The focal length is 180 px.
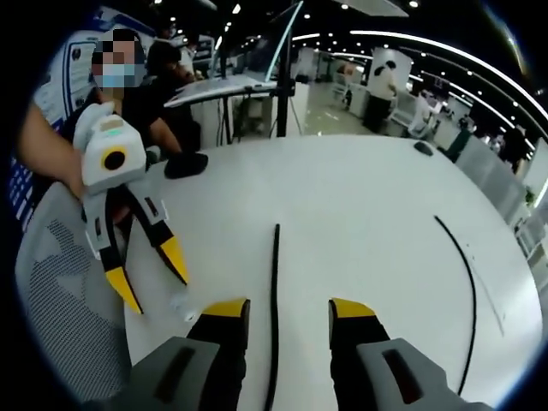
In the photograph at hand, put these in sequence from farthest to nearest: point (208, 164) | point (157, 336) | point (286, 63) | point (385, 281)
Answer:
point (286, 63), point (208, 164), point (385, 281), point (157, 336)

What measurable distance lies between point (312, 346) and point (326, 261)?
10.7 centimetres

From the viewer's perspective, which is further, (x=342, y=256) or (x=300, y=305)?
(x=342, y=256)

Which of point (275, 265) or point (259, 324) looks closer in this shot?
point (259, 324)

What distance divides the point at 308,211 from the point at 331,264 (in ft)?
0.309

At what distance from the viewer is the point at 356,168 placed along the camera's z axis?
1.247 ft

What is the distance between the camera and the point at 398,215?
11.28 inches

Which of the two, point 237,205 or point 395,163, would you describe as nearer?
point 237,205

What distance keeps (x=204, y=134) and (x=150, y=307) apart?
64.32 inches

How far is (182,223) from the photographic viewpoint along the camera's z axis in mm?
245

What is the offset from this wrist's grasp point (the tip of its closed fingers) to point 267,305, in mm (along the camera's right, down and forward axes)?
(-20, 38, 53)

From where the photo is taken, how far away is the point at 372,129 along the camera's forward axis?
2.753m

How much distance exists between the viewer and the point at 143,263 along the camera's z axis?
0.627 ft

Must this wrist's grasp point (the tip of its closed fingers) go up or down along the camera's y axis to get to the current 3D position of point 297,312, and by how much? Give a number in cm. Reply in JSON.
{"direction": "down", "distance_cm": 4.5}

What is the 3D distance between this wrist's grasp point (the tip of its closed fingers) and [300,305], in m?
0.069

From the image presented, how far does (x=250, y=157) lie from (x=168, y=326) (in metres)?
0.349

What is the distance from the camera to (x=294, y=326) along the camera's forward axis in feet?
0.535

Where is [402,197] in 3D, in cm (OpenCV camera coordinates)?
(25.5, -3.5, 32.5)

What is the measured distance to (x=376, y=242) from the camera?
0.796 feet

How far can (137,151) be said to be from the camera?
126 mm

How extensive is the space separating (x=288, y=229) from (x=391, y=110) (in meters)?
3.258

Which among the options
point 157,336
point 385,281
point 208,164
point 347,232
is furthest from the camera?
point 208,164

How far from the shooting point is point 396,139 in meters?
0.594

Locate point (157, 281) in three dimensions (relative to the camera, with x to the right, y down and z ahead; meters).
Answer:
(-0.158, 0.086, 0.179)

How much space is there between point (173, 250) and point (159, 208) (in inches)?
1.91

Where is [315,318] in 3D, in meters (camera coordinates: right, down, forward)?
(0.036, 0.113, 0.169)

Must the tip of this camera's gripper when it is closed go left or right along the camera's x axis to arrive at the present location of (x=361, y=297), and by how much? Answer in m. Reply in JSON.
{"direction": "right", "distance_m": 0.091}
